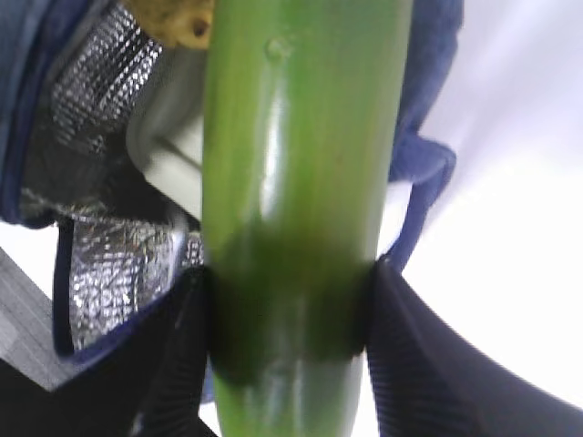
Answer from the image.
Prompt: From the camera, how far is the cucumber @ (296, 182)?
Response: 9.6 cm

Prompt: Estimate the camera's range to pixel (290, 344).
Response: 10.6 cm

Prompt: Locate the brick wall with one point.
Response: No brick wall in this image

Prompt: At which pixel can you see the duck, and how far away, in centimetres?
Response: Duck not visible

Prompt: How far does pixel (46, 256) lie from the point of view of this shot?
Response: 38.2 cm

